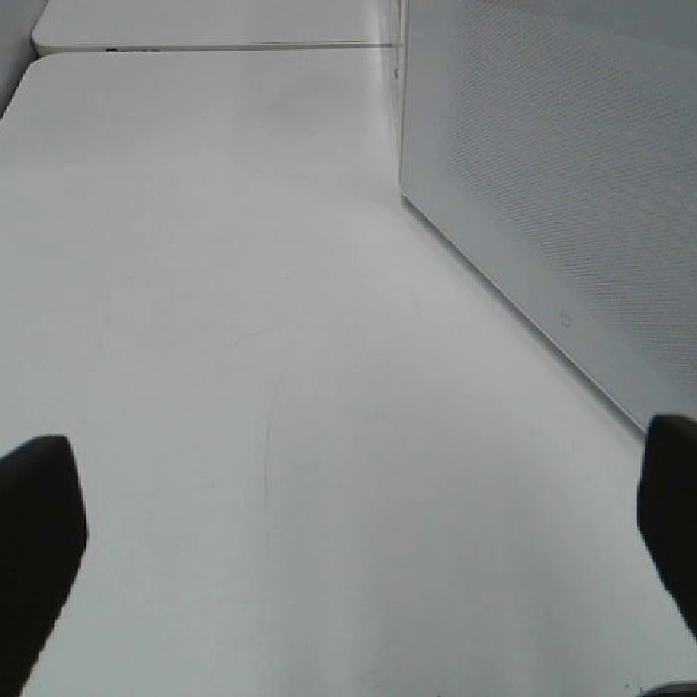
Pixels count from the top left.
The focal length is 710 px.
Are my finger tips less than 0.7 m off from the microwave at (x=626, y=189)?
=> Yes.
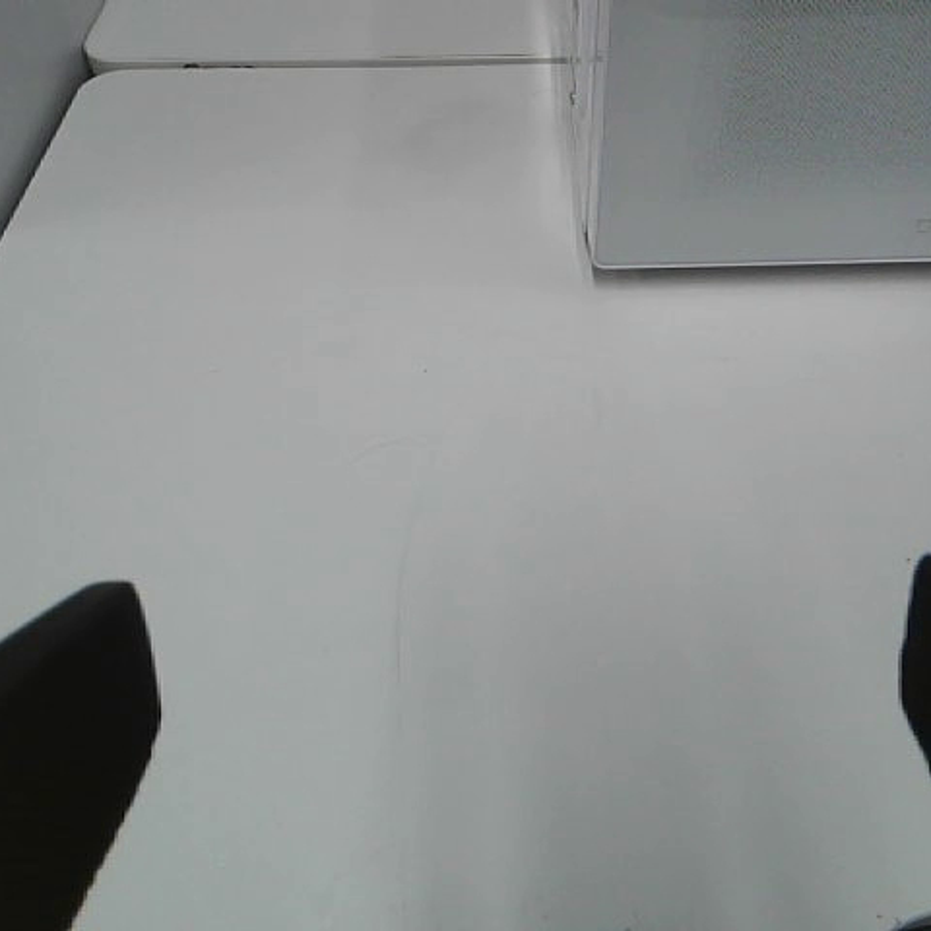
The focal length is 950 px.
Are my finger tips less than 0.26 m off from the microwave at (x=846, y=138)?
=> No.
